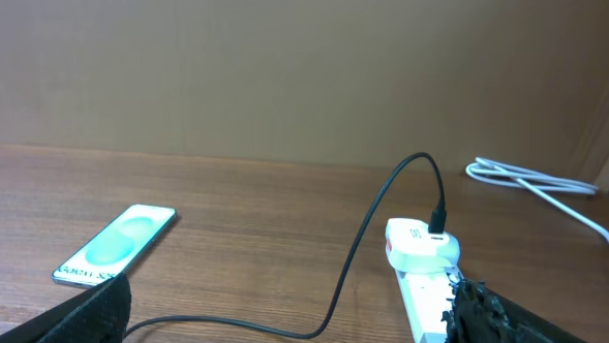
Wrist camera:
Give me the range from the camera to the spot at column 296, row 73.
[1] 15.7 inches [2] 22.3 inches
2

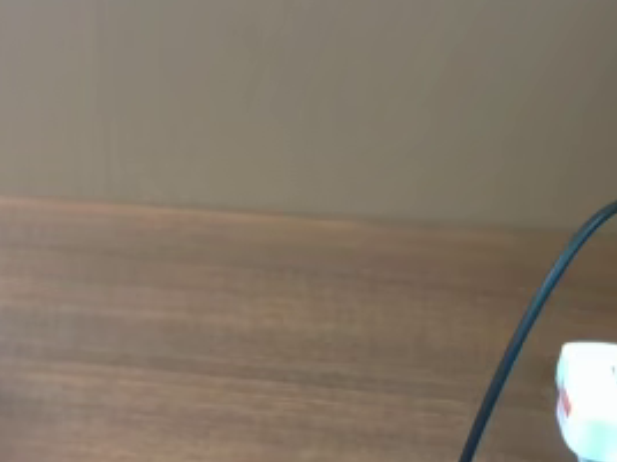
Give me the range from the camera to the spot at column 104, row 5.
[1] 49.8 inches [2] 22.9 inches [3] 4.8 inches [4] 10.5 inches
2

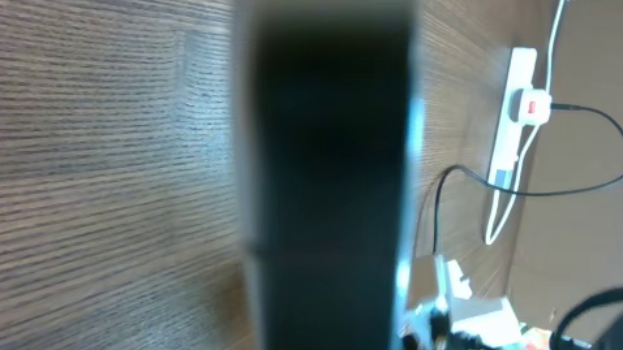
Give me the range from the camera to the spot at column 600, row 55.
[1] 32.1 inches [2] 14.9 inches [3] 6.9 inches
1

